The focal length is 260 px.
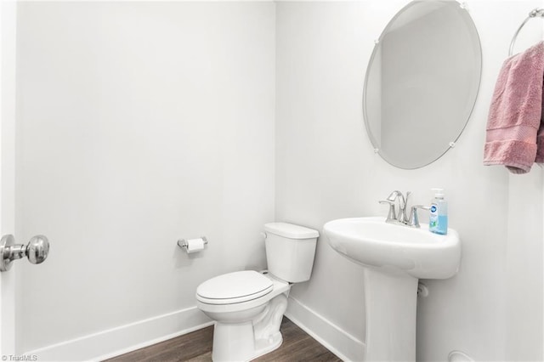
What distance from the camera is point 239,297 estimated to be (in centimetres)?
135

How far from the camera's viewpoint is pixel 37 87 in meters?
1.33

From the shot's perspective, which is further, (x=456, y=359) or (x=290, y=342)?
(x=290, y=342)

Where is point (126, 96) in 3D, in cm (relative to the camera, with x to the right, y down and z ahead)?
(-87, -51, 156)

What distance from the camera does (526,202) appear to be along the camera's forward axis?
0.86 metres

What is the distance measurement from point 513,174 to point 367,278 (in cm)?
67

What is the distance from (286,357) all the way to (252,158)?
1.33 metres

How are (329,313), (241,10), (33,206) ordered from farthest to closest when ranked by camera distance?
(241,10) → (329,313) → (33,206)

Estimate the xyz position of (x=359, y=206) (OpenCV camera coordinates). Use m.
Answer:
(0.49, 0.14, 1.44)

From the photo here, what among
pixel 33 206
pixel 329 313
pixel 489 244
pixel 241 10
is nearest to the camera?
pixel 489 244

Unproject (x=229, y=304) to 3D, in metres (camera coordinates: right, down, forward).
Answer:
(-0.22, 0.64, 1.33)

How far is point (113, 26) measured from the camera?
1.51 m

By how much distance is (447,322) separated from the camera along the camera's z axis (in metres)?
1.10

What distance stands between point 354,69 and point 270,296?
54.5 inches

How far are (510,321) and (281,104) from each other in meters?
1.76

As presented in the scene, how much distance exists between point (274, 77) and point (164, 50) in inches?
33.5

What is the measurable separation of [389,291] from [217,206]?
3.99ft

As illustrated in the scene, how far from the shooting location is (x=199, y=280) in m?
1.81

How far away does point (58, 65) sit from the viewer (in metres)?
1.38

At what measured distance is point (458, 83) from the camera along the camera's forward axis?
1.07 metres

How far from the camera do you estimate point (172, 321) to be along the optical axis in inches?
67.0

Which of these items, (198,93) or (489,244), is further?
(198,93)
